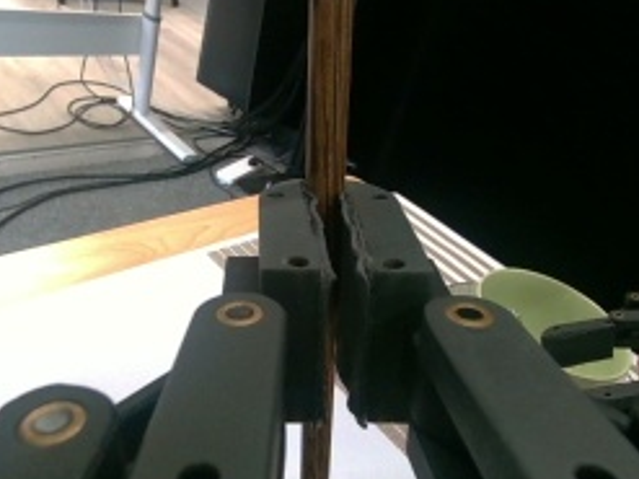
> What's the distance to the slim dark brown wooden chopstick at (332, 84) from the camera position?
about 0.10 meters
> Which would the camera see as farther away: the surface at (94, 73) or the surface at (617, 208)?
the surface at (94, 73)
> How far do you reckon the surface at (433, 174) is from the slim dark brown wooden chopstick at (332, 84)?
about 1.59 meters
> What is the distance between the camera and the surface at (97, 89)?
about 2.25 meters
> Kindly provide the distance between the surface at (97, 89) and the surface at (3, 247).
about 1.10 meters
